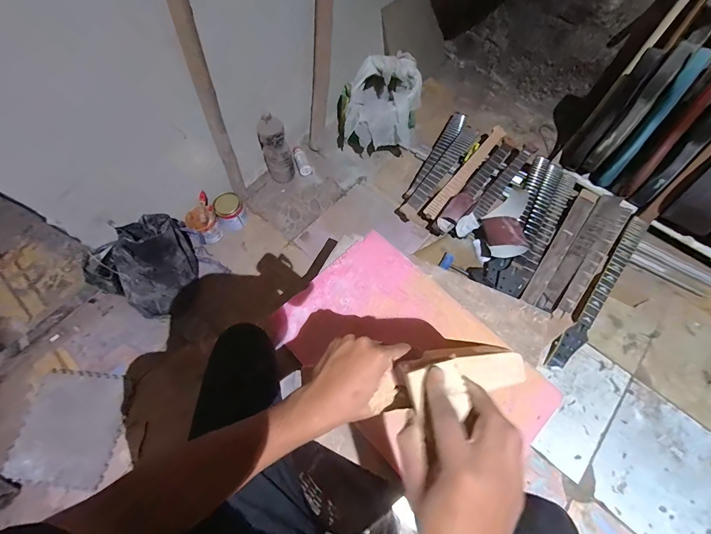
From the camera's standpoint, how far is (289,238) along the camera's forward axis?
4.198ft

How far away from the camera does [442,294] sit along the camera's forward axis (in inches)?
28.91

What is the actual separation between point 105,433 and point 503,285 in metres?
1.347

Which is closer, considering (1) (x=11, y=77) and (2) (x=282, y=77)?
(1) (x=11, y=77)

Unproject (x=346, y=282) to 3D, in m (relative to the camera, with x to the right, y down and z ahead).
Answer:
(-0.021, 0.036, 0.740)

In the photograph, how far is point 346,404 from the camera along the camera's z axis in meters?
0.343

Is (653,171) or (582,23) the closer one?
(653,171)

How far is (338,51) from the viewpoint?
123.0 centimetres

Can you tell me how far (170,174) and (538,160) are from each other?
4.736 feet

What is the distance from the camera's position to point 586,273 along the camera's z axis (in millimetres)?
1100

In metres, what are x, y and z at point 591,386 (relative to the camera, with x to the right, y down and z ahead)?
(0.749, 0.381, 1.026)

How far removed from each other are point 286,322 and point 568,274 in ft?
3.167

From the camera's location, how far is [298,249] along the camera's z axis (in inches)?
49.24

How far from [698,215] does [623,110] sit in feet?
1.377

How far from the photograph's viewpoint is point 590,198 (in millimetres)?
1205

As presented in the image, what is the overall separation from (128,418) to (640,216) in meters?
1.836

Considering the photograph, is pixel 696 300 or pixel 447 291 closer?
pixel 447 291

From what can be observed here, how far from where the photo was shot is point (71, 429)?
0.985 meters

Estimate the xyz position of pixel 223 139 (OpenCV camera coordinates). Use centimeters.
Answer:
(-43.4, -41.6, 106.3)

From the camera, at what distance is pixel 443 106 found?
5.181ft

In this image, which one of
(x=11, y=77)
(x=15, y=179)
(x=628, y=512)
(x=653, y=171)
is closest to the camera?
(x=11, y=77)

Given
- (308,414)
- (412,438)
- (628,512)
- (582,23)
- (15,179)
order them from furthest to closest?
1. (582,23)
2. (628,512)
3. (15,179)
4. (308,414)
5. (412,438)

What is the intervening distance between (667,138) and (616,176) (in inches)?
6.65
